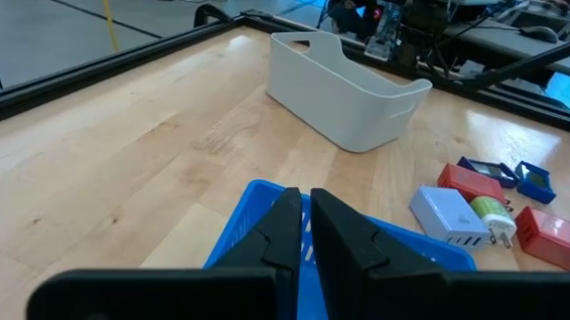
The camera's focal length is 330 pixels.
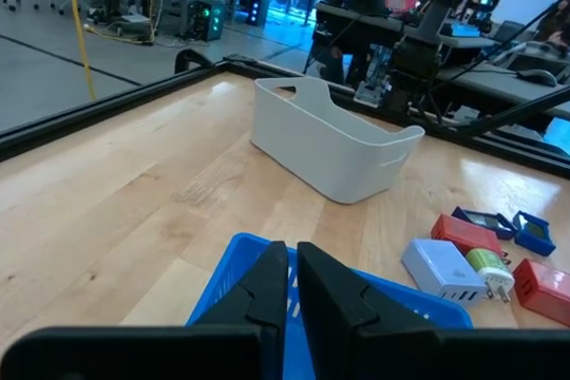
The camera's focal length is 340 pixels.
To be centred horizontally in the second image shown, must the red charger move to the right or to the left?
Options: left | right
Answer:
left
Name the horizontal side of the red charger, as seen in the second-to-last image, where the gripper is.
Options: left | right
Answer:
left
